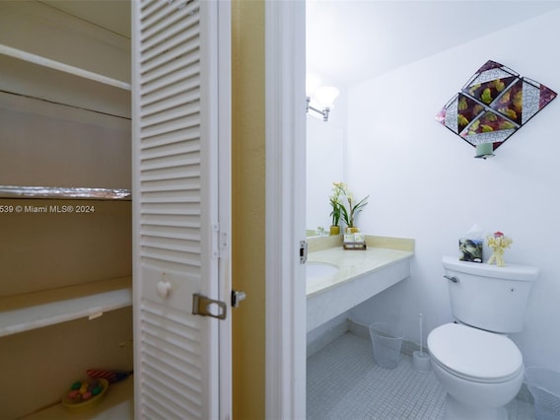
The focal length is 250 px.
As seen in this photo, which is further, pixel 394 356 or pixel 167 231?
pixel 394 356

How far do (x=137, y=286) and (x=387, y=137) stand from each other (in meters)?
2.01

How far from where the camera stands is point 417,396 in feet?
5.03

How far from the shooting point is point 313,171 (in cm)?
202

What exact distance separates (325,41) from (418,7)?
0.54 meters

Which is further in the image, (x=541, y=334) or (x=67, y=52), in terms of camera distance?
(x=541, y=334)

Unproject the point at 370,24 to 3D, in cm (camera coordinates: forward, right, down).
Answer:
(150, 54, -110)

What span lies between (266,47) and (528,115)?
66.1 inches

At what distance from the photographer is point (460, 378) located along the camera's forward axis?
43.9 inches

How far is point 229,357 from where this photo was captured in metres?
0.65

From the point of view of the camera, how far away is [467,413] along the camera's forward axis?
1.25 m

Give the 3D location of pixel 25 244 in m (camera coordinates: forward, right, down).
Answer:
(0.85, -0.84, 0.11)

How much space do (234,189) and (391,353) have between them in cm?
176

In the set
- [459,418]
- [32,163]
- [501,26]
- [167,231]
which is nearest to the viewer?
[167,231]

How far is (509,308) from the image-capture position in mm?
1412

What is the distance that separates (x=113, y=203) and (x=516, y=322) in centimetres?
214

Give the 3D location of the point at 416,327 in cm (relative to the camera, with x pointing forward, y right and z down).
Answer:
(194, 105, 91)

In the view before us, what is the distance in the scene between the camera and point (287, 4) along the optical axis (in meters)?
0.73

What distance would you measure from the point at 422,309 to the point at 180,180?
2011mm

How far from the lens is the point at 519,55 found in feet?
5.00

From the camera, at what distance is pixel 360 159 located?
2.23m

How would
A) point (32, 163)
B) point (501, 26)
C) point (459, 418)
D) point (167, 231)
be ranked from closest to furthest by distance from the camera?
point (167, 231), point (32, 163), point (459, 418), point (501, 26)

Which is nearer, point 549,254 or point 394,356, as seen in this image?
point 549,254
